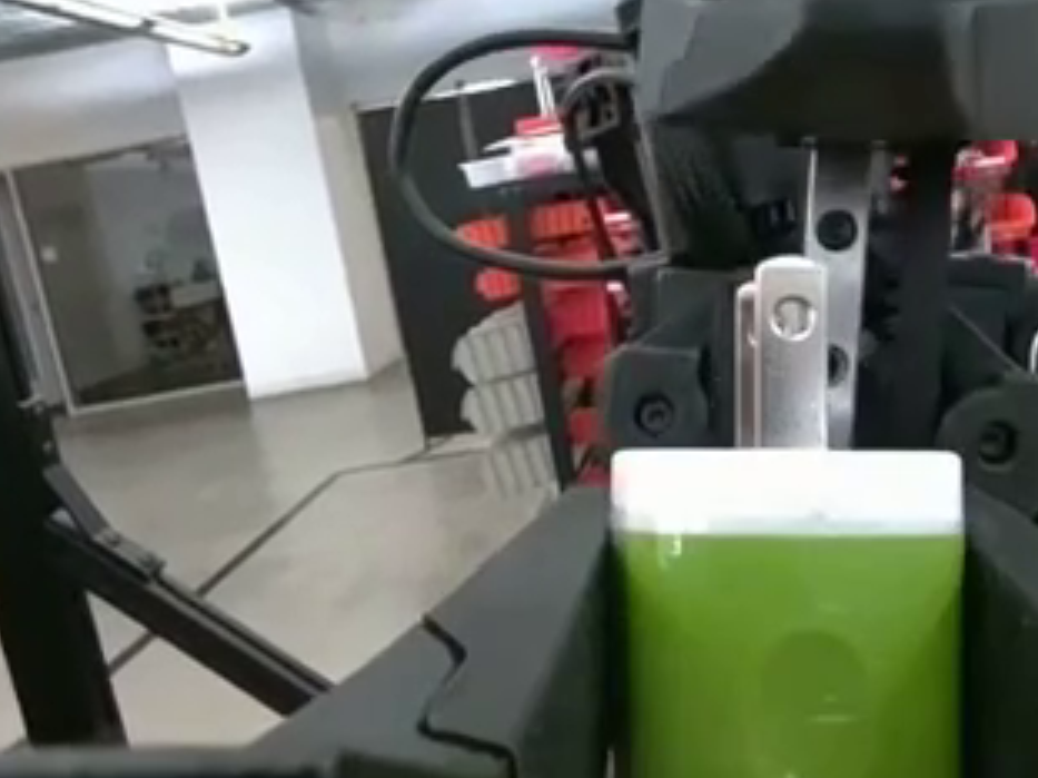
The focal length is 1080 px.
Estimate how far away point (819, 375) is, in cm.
11.4
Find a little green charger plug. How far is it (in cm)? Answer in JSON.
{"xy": [786, 545], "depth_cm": 8.8}
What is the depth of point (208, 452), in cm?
526.0
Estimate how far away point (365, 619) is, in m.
3.15
